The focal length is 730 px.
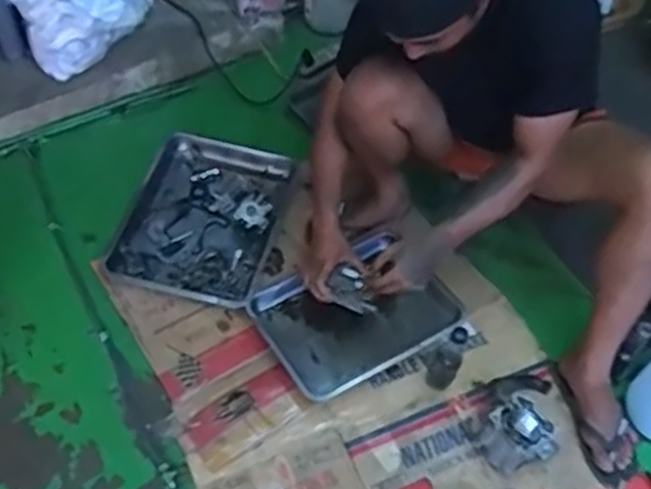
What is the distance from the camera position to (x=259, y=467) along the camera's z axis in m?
1.376

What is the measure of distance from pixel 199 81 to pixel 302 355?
889 mm

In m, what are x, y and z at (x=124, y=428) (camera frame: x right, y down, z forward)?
(-0.386, 0.353, 1.388)

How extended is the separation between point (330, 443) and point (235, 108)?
908 millimetres

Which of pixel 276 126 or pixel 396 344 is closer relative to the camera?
pixel 396 344

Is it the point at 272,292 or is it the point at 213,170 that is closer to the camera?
the point at 272,292

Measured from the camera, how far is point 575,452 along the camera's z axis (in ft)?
4.603

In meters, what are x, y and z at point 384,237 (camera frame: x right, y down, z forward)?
(0.128, -0.016, 1.602)

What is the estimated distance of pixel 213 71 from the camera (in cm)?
204.4

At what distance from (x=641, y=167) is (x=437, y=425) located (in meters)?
0.607

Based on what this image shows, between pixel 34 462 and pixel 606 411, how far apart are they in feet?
3.554

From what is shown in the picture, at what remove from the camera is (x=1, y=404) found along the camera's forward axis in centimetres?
139.6

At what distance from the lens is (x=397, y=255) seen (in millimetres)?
1312

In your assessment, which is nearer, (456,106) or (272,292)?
(456,106)

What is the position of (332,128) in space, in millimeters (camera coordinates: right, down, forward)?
(14, -229, 1450)

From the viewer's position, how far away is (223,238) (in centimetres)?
165.4

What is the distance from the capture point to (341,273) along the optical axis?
4.874ft

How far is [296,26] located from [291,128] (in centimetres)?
43.8

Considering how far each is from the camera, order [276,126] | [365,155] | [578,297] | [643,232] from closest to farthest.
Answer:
[643,232] < [365,155] < [578,297] < [276,126]

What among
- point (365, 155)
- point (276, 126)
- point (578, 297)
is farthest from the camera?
point (276, 126)

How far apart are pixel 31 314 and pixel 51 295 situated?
0.057 meters

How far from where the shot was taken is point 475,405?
1.477 m

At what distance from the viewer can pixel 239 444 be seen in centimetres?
138.5
